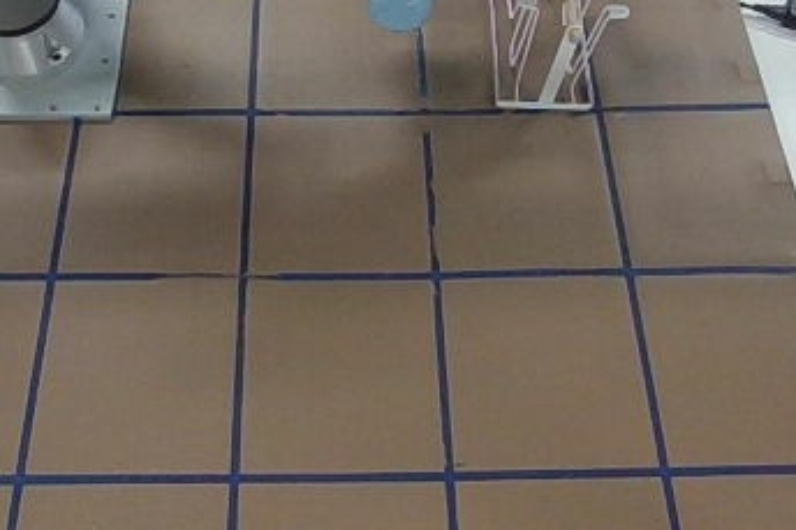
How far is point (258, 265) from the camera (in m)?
1.069
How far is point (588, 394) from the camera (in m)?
0.986
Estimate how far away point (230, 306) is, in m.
1.042
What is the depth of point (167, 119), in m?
1.181
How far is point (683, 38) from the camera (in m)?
1.233
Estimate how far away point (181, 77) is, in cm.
121.5
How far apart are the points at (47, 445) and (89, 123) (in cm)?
42.8
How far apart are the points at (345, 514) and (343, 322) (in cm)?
21.5
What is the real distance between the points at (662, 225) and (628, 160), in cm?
9.9
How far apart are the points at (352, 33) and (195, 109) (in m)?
0.256
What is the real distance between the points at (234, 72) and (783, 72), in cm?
82.7
